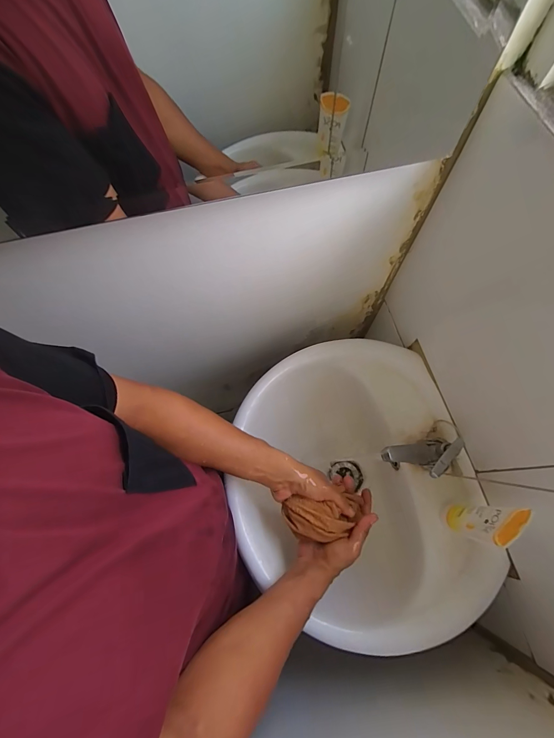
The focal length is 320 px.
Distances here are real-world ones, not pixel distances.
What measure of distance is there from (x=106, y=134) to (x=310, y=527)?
23.78 inches

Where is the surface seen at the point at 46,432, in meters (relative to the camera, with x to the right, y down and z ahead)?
(-0.162, 0.045, 0.224)

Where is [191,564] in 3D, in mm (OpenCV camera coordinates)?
(-80, 183, 299)

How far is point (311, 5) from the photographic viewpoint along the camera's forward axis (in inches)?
25.96

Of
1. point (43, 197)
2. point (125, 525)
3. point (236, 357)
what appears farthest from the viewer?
point (236, 357)

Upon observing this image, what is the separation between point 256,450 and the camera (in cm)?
45.2

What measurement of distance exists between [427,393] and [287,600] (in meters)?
0.40

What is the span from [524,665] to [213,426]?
56.4 cm

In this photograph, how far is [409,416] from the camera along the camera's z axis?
0.58 meters

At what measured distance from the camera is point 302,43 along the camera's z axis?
714 mm

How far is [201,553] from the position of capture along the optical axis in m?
0.32

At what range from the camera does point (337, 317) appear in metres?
0.72

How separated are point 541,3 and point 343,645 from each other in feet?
2.38

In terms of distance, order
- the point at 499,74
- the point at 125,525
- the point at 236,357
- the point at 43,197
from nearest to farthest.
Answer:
the point at 125,525 < the point at 499,74 < the point at 43,197 < the point at 236,357

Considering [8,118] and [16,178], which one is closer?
[8,118]

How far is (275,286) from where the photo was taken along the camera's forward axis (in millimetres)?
577

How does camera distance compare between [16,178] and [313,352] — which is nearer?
[16,178]

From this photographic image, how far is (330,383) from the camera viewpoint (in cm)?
60.7

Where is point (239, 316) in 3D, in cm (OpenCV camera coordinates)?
(-7.6, -10.8, 64.9)

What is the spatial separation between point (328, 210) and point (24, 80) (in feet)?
1.12

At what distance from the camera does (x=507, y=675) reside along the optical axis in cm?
45.3

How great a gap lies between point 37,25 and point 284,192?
310 mm

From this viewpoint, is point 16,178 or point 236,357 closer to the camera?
point 16,178
